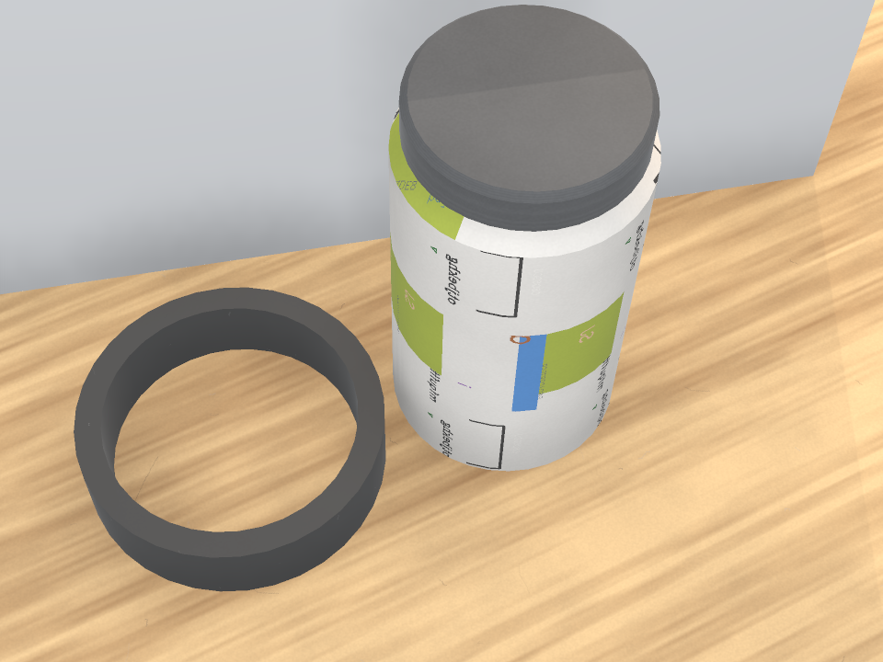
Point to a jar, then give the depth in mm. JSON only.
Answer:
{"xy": [517, 230], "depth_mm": 369}

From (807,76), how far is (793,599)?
165mm

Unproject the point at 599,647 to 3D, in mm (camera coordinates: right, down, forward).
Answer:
(46, 92, 444)

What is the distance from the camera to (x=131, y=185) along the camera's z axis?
1.553ft

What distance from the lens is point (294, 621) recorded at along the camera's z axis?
0.447 m

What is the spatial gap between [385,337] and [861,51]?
216mm

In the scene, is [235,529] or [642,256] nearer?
[235,529]

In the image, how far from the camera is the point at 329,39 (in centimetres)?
43.7

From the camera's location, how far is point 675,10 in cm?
45.4

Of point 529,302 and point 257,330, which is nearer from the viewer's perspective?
point 529,302

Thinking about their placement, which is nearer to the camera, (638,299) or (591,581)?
(591,581)

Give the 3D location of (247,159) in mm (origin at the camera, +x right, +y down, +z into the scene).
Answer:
(-60, -53, 474)

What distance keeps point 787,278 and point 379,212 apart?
138 millimetres

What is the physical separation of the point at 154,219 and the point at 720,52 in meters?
0.185

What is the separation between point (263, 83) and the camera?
446 millimetres

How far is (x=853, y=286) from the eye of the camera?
0.514 meters

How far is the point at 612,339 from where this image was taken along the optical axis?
0.430 m

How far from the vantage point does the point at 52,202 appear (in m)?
0.473
